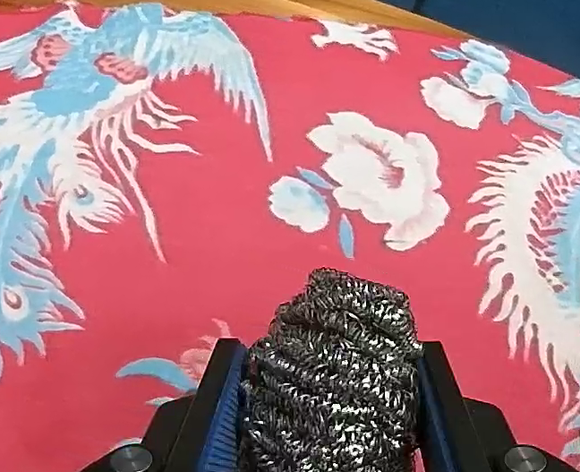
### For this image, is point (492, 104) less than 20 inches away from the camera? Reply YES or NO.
YES.

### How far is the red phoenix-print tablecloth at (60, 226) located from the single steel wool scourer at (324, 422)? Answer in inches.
4.7 inches.

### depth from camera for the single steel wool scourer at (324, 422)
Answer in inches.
3.8 inches.

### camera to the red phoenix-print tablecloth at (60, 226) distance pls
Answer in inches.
6.8 inches.

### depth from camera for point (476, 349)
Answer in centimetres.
18.0 centimetres.

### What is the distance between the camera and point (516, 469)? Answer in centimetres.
7.2 centimetres.

